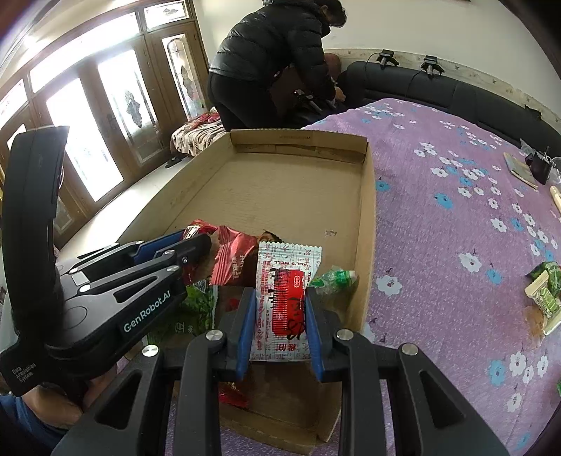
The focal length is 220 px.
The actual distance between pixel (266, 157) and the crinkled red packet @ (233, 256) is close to 20.3 cm.
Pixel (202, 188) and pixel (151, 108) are 288.1 cm apart.
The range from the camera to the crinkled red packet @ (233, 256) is 13.1 cm.
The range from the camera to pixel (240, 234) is 14.1 cm.
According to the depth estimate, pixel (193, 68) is 217.9 cm from the camera.
